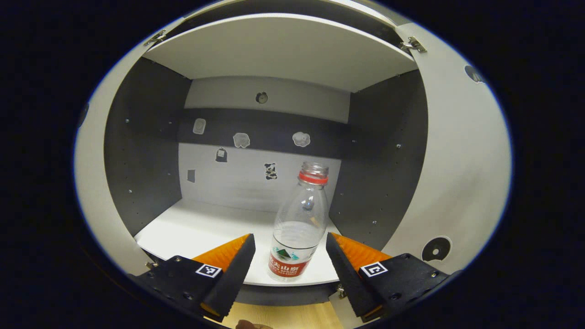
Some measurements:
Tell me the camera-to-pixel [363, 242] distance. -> 23 cm
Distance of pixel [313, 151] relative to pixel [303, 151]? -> 3 cm
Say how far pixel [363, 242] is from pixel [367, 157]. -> 20 cm
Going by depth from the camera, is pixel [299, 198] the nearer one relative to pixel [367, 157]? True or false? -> True
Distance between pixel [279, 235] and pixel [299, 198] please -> 6 cm
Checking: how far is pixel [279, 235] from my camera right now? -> 15 cm
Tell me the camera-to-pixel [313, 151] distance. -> 41 cm
